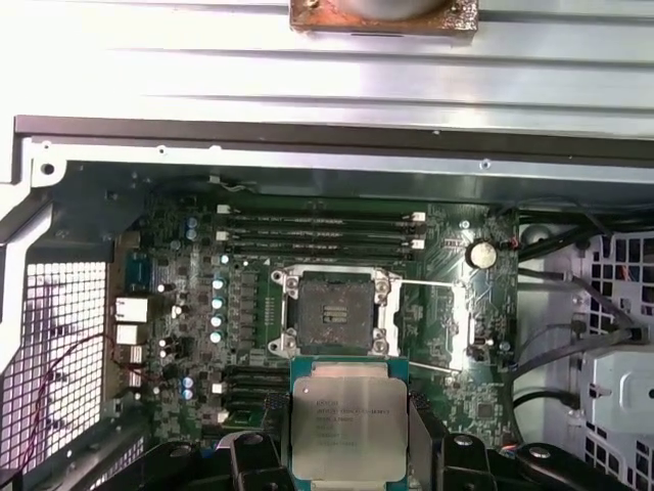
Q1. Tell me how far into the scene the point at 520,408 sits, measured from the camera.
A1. approximately 33 centimeters

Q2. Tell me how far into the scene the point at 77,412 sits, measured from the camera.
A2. approximately 26 centimeters

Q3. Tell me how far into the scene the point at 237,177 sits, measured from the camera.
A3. approximately 26 centimeters

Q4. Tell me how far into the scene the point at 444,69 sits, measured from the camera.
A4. approximately 34 centimeters

